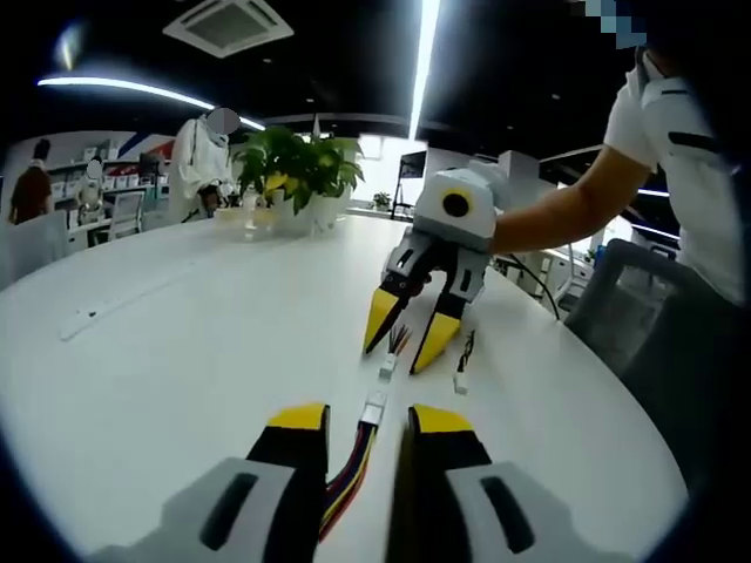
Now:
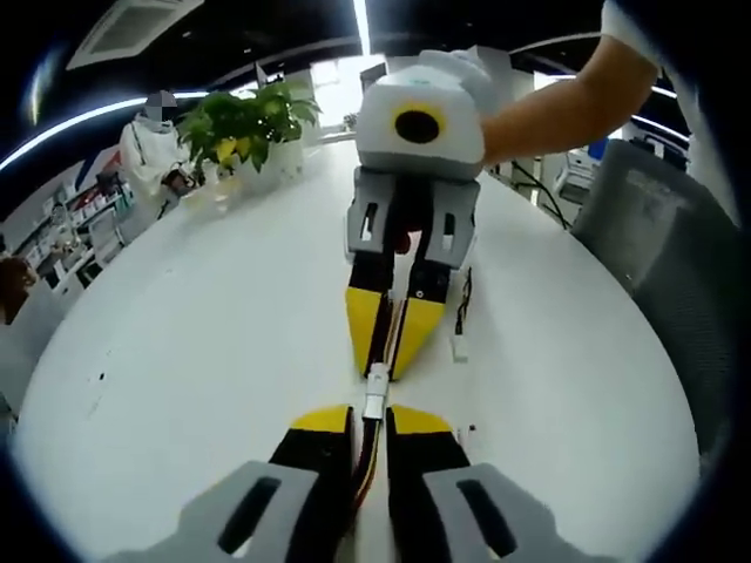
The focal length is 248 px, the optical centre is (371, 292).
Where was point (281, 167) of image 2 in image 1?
[315, 217]
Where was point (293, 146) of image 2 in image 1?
[331, 202]
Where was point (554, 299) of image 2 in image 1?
[544, 364]
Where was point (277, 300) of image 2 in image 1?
[298, 316]
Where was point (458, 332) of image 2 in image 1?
[460, 370]
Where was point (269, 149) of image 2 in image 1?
[311, 197]
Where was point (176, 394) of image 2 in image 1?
[172, 356]
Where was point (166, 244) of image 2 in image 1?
[189, 243]
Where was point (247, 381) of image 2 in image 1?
[255, 366]
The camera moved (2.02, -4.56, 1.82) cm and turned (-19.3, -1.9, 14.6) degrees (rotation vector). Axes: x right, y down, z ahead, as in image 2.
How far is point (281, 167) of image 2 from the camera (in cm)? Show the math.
Match in image 1: (315, 217)
Lens distortion: too large to triangulate
Estimated depth: about 52.7 cm
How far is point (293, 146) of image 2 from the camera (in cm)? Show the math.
Match in image 1: (331, 202)
Lens distortion: too large to triangulate
Estimated depth: about 51.7 cm
